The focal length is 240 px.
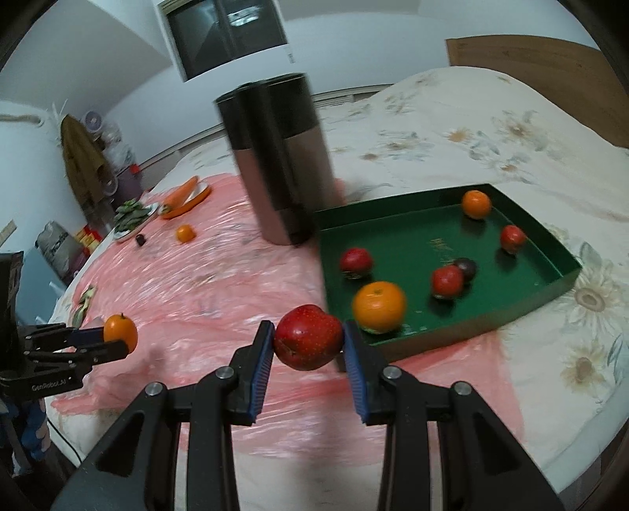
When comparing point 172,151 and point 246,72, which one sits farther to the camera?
point 172,151

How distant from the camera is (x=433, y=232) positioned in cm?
28.7

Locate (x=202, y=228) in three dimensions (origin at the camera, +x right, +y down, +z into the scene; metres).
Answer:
(-0.212, -0.072, 0.451)

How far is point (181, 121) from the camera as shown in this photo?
1.667 meters

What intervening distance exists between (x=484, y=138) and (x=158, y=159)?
8.142ft

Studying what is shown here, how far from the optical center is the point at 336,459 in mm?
118

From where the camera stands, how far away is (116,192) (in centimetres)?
166.3

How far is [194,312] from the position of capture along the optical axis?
0.271 m

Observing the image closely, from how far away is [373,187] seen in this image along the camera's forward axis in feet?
1.310

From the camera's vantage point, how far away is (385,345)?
6.42 inches

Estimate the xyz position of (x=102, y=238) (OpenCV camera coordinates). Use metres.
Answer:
(-1.768, -0.223, 1.513)

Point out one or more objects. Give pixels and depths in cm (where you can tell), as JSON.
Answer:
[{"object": "green tray", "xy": [566, 271]}, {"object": "red apple", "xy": [309, 336], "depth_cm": 10.3}]

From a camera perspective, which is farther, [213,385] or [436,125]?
[436,125]

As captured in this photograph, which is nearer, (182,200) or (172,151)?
(182,200)

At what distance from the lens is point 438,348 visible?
0.567 ft

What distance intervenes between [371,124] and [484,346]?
0.831m

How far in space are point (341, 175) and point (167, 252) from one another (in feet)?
1.252

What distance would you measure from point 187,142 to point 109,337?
222.1 cm
